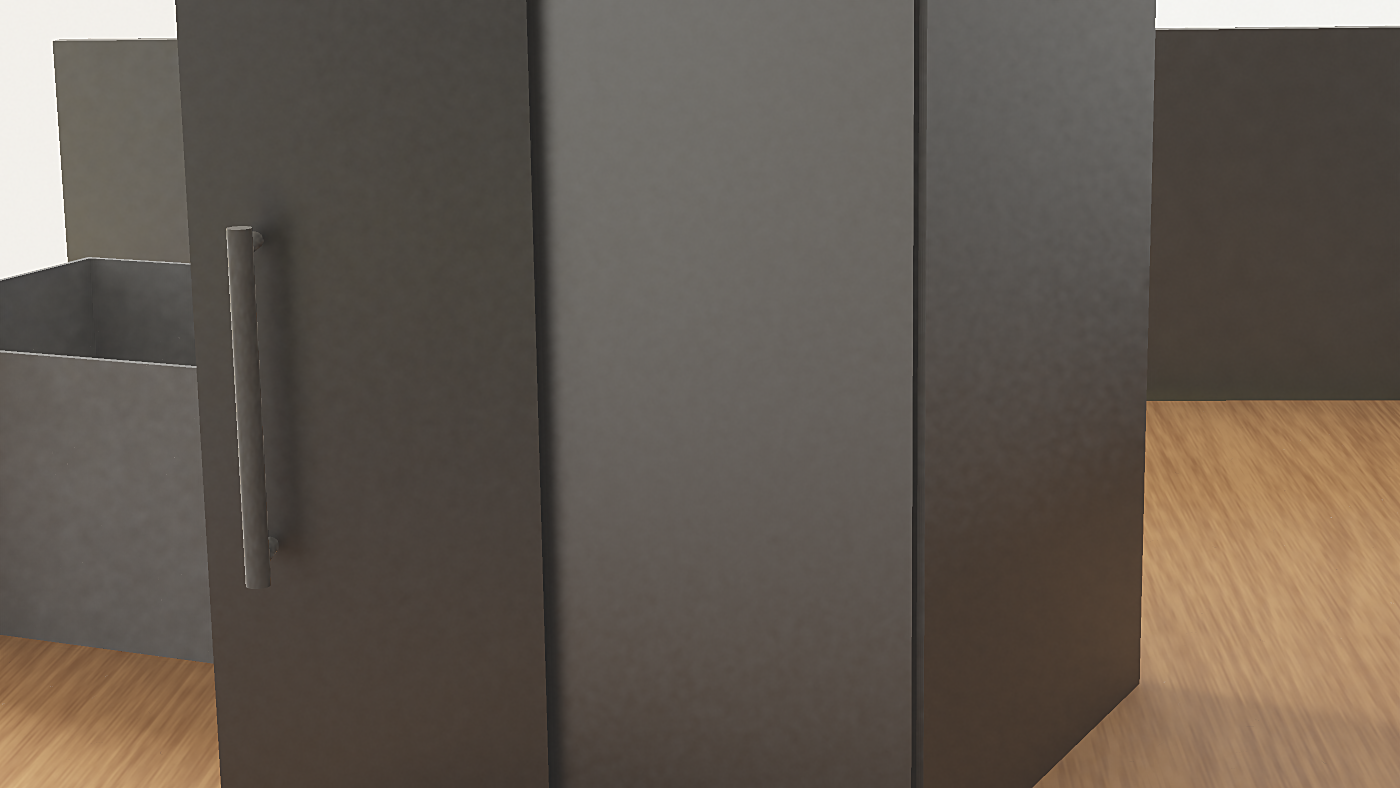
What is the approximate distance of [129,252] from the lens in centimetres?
210.8

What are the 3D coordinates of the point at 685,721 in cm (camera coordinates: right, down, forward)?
(-0.6, 14.7, 112.6)

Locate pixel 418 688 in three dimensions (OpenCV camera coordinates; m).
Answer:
(-0.129, 0.135, 1.149)

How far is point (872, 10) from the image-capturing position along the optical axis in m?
1.02

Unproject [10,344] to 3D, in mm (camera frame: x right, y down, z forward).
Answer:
(-462, -33, 1686)

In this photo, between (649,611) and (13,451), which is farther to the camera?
(13,451)

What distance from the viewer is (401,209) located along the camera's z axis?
43.40 inches

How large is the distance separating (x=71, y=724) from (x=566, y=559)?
341mm

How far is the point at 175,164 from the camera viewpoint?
2089mm

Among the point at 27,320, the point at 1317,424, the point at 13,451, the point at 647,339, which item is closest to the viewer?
the point at 647,339

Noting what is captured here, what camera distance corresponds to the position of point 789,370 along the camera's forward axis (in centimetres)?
106.7

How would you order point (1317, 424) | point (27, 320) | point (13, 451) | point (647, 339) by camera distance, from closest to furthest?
point (647, 339), point (13, 451), point (27, 320), point (1317, 424)

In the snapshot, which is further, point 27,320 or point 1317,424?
point 1317,424

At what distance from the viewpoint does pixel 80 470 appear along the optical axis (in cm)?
142.5

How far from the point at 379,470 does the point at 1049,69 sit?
35.5 centimetres

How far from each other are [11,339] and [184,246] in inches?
16.83

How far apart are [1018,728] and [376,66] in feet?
1.41

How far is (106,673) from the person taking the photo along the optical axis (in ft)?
4.60

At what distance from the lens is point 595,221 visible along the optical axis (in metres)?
1.10

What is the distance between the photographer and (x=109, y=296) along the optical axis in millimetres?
1758

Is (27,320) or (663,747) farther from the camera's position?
(27,320)

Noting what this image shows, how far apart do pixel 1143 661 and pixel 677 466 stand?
1.340 feet

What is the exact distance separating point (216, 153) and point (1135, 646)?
22.18 inches
